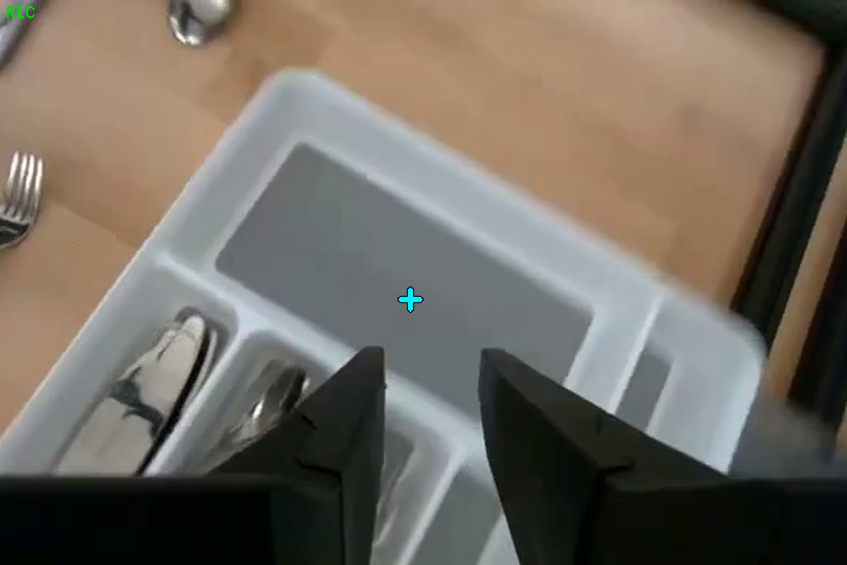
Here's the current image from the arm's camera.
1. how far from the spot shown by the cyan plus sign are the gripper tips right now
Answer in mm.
approx 190 millimeters
